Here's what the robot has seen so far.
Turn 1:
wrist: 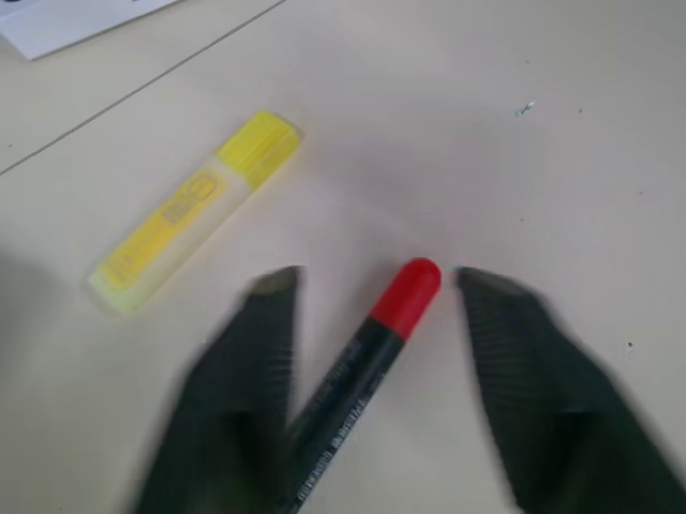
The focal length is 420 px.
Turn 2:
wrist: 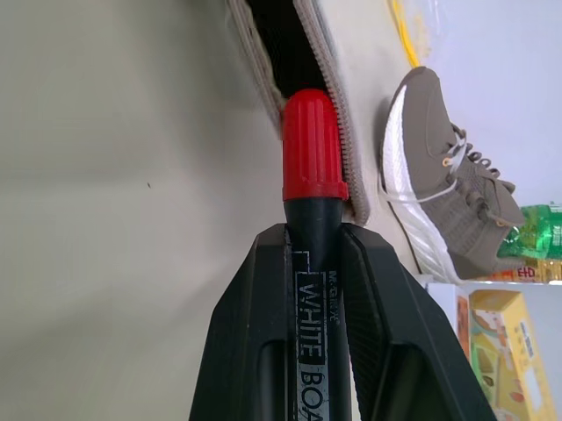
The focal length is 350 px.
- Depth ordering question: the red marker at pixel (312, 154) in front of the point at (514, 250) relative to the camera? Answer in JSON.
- {"estimate": true}
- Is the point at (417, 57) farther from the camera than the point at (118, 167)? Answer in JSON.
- {"estimate": true}
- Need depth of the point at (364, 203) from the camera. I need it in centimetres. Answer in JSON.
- {"estimate_cm": 10.4}
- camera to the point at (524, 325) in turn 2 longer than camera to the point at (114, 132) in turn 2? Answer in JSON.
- {"estimate": true}
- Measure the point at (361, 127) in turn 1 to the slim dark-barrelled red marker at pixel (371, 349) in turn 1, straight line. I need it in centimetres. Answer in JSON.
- {"estimate_cm": 10.9}
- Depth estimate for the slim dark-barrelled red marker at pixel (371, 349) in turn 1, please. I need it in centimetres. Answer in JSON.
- {"estimate_cm": 14.6}
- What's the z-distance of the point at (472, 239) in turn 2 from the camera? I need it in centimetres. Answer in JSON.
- {"estimate_cm": 37.3}
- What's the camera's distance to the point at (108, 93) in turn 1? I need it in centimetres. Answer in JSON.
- {"estimate_cm": 23.1}
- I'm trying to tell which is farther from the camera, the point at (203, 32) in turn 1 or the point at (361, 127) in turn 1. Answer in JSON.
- {"estimate": "point at (203, 32) in turn 1"}
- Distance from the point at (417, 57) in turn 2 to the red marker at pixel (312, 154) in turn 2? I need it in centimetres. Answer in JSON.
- {"estimate_cm": 53.7}
